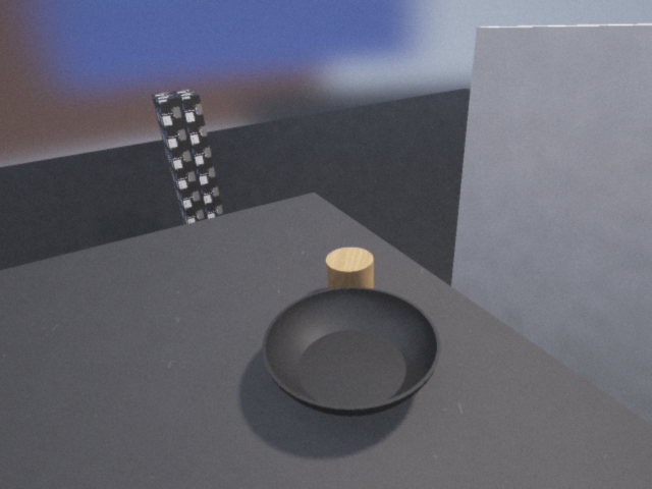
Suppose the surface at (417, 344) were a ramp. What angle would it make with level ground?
48°.
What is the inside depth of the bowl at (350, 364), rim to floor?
0.031 m.
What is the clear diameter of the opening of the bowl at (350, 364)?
0.137 m.
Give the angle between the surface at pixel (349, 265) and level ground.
0°.
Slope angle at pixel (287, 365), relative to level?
44°.
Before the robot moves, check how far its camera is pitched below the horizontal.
29°.
